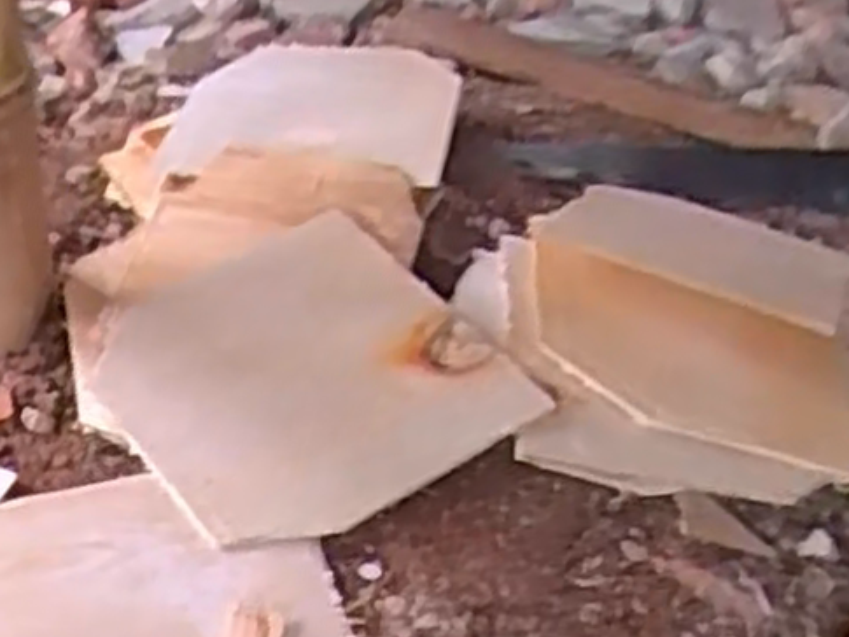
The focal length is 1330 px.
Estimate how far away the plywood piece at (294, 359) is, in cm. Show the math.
Opposite edges: (148, 469), (442, 299)
Actual span ≈ 21.0 cm
Span in pixels = √((442 − 148)² + (469 − 299)²) = 340 px
Distance = focal length × actual span / span in pixels = 1330 × 21.0 / 340 = 82.1 cm
